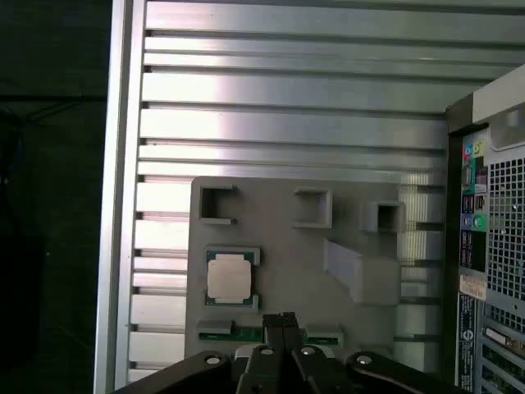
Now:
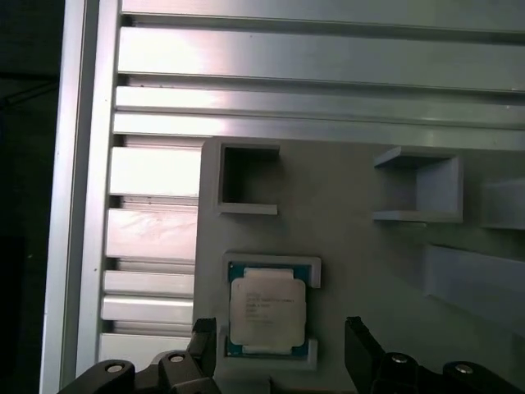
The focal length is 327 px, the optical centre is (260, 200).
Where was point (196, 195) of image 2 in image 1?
[188, 211]
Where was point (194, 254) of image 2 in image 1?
[187, 247]
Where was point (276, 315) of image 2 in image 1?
[233, 281]
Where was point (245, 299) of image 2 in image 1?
[216, 271]
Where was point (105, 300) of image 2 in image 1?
[134, 274]
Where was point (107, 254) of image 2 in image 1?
[135, 247]
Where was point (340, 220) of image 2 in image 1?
[273, 226]
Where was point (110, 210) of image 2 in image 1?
[136, 221]
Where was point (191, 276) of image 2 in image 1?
[185, 259]
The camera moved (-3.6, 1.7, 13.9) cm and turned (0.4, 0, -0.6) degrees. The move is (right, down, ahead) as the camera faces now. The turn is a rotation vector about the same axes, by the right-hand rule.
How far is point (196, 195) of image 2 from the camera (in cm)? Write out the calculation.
In image 1: (188, 211)
Lens distortion: small
Without the rotation = (188, 211) rotated by (-0.4, 0, 0.6) degrees = (188, 213)
Disparity in y = 213 − 195 = 18 px
Pixels from centre = 213 − 200 = 13 px
Depth = (focal length × move down − pixels from centre × move ahead) / disparity = (327 × 1.7 − 13 × 13.9) / 18 = (555.9 − 180.7) / 18 = 375.2 / 18 = 20.8 cm
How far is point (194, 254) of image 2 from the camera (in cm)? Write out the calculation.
In image 1: (187, 247)
Lens distortion: small
Without the rotation = (187, 247) rotated by (-0.4, 0, 0.6) degrees = (186, 249)
Disparity in x = 186 − 194 = -8 px, too small to triangulate
Depth ≈ 20.7 cm
